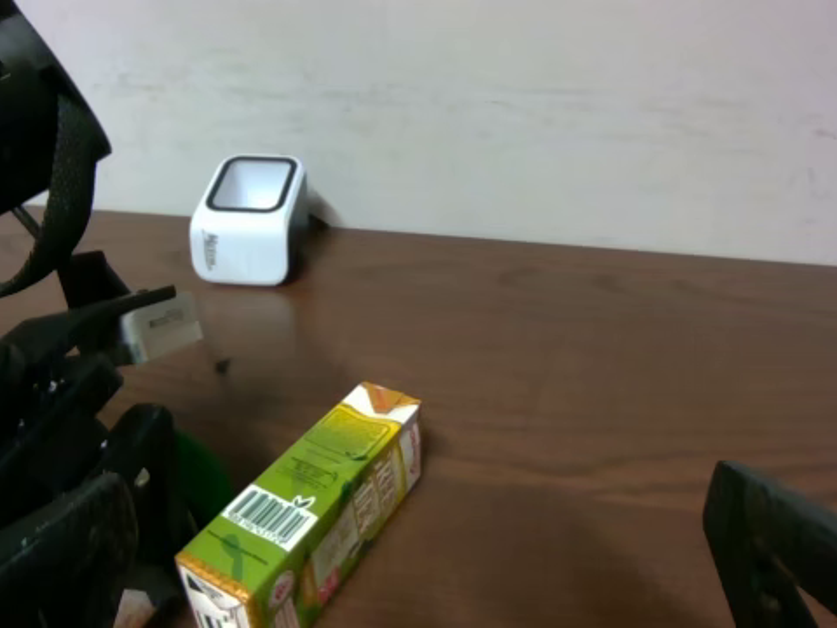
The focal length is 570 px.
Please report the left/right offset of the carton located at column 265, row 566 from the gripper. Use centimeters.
Looks like 5.3 cm left.
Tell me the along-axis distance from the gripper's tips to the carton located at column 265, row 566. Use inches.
Roughly 3.0 in ahead of the tips.
